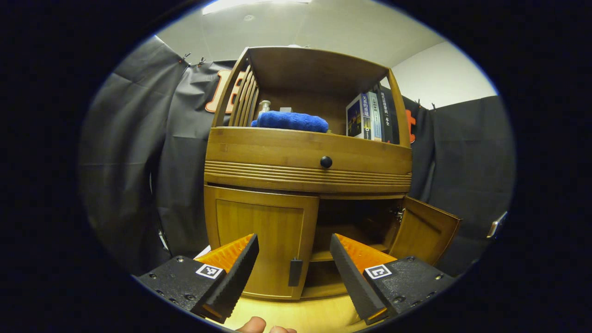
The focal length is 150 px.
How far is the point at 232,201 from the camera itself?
296mm

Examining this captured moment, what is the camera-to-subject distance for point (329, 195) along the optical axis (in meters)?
0.305

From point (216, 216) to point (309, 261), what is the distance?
26.5 centimetres

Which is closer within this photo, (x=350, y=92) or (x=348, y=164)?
(x=348, y=164)

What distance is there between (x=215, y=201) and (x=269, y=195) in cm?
13.1

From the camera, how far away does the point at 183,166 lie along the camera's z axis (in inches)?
21.13

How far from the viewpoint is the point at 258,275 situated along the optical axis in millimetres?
312

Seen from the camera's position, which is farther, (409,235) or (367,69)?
(367,69)

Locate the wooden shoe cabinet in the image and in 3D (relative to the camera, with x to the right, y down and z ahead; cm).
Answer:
(305, 159), at (1.9, -2.1, 29.6)

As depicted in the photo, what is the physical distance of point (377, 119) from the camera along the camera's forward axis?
42.9 centimetres

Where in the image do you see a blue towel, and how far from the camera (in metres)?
[289,120], 0.336 metres

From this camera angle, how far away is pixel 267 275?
1.024 feet

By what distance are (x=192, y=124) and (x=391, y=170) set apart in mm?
803

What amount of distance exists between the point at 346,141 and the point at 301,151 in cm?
10.1

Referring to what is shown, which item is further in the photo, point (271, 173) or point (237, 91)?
point (237, 91)

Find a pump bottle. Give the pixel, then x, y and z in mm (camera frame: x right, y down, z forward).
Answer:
(264, 107), at (-127, -280, 549)

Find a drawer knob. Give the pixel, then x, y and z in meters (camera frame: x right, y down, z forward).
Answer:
(326,161), at (0.062, -0.015, 0.291)

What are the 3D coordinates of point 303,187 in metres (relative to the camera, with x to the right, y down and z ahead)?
(0.015, 0.044, 0.294)

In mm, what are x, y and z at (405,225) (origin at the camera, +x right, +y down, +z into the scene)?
(288, 168, 282)

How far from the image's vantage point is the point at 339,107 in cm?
67.2

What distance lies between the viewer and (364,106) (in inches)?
17.73
